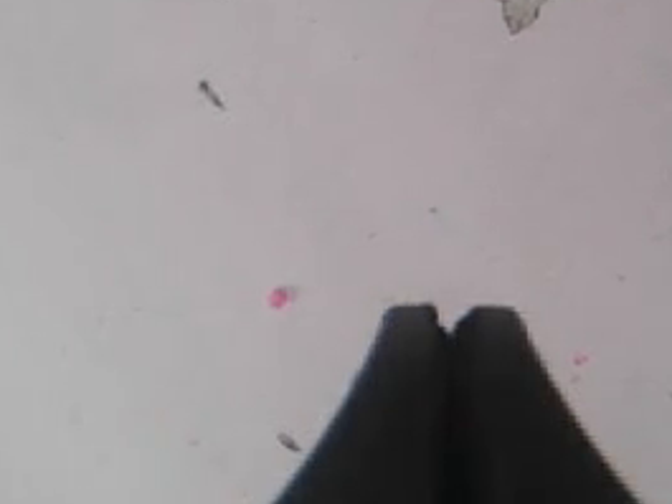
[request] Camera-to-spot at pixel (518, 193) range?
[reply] 263 mm
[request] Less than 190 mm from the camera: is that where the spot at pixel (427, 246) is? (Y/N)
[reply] N
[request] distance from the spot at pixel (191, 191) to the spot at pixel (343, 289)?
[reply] 38 mm
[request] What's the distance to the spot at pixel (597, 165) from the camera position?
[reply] 261 mm
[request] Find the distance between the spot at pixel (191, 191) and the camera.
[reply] 263 mm
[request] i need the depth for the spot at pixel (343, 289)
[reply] 267 mm
